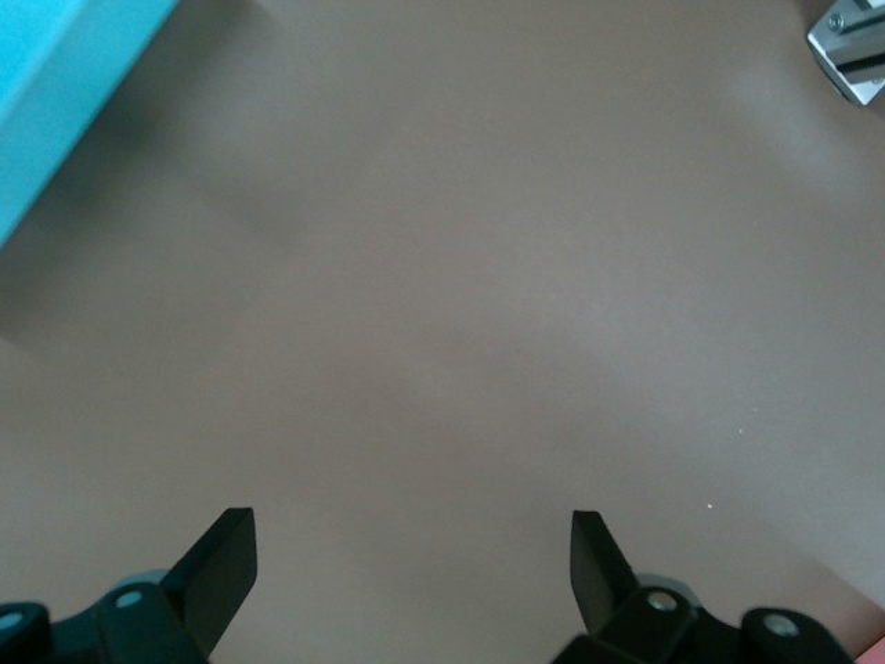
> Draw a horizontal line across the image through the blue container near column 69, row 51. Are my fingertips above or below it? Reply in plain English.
The fingertips appear below the blue container near column 69, row 51 in the image.
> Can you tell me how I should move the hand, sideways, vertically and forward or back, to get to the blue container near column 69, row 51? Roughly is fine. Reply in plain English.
To get to the blue container: 21cm to the left, 21cm up and 16cm forward.
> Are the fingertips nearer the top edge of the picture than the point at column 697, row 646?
Yes.
